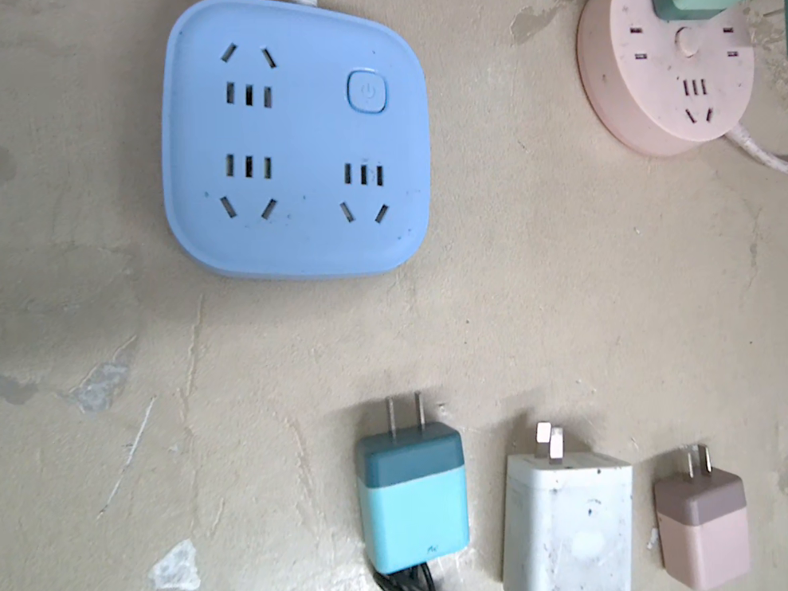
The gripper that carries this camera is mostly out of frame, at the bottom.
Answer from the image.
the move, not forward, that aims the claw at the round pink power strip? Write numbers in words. Right: ten centimetres, up: five centimetres.
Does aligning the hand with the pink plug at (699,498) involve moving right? Yes.
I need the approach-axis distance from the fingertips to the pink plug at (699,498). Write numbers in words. Thirteen centimetres.
